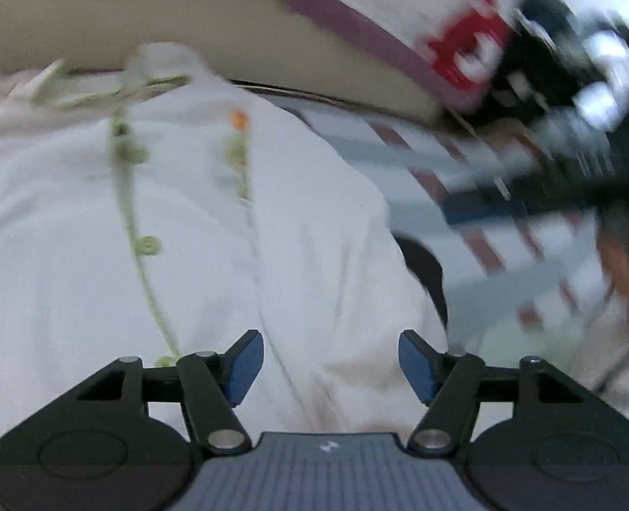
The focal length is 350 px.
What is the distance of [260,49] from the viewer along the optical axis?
442mm

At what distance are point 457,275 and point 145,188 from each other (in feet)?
1.083

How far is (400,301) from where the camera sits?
29.0 cm

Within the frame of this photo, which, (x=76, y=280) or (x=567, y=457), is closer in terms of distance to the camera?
(x=567, y=457)

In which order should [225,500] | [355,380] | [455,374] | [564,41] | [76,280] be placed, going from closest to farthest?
[225,500], [455,374], [76,280], [355,380], [564,41]

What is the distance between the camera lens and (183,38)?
0.378 m

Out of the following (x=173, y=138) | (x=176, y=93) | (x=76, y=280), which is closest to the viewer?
(x=76, y=280)

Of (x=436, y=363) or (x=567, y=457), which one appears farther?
(x=436, y=363)

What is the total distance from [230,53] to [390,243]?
34.3 centimetres

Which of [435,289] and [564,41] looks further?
[564,41]

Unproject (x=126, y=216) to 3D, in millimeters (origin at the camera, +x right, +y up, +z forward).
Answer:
(-139, 30, 235)

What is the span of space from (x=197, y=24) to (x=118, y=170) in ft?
0.840

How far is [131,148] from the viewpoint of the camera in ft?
0.903

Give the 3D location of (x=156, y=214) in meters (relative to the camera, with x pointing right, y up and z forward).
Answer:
(-0.119, 0.031, 0.247)

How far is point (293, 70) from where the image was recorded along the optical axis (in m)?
0.493

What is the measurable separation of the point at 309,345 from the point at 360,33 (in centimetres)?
46.8

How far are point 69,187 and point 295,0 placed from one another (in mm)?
377

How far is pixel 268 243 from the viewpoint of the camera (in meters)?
0.277

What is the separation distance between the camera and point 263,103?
1.339 feet

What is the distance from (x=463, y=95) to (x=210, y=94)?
0.503m

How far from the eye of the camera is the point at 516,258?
0.478 m

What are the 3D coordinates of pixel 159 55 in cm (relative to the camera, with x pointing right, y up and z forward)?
(-19.8, 25.4, 36.8)

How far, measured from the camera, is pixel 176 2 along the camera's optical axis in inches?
13.04
